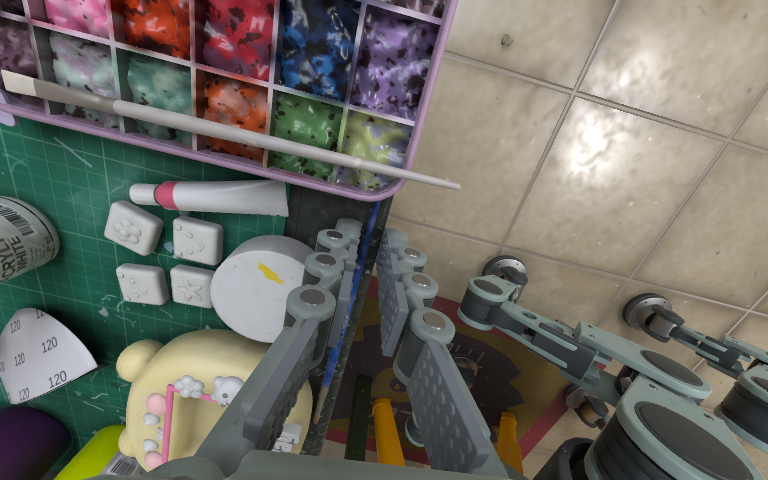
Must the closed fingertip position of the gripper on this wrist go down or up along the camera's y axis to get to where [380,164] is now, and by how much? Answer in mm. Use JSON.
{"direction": "up", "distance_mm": 41}

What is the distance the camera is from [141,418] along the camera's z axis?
0.588 feet

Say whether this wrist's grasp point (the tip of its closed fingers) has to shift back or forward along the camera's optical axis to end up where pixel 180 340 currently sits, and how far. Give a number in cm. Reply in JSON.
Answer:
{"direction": "forward", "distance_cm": 2.9}

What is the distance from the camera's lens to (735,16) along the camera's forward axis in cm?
45.1

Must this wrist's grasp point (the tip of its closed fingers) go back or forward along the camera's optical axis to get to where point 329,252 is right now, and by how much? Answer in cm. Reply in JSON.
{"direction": "back", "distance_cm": 2.3}

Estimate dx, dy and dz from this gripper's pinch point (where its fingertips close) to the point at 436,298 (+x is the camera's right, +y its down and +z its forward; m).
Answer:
(0.129, 0.126, 0.526)

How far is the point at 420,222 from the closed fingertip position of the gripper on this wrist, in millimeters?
466

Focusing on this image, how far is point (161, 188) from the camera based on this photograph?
0.466 ft

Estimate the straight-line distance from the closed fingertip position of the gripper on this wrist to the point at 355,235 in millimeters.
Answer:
15

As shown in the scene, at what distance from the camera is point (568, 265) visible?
2.075ft

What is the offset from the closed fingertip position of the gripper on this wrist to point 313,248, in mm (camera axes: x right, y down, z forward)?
(-33, -4, 19)

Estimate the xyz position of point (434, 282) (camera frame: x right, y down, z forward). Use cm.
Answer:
(2.1, 1.7, 11.9)

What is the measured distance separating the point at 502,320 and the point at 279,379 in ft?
1.430

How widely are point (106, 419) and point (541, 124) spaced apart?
0.678 m

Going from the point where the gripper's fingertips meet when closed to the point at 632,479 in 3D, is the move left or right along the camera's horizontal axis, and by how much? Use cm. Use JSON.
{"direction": "right", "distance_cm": 20.6}

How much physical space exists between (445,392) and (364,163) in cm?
8.9

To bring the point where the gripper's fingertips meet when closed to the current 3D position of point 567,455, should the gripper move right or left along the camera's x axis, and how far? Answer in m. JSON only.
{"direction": "right", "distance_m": 0.193}

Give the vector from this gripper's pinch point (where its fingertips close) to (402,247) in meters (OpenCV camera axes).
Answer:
(0.017, -0.005, -0.008)

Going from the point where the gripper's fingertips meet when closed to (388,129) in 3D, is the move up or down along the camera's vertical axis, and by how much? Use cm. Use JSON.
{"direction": "up", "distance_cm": 5.6}

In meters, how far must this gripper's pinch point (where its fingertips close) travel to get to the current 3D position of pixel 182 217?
0.102
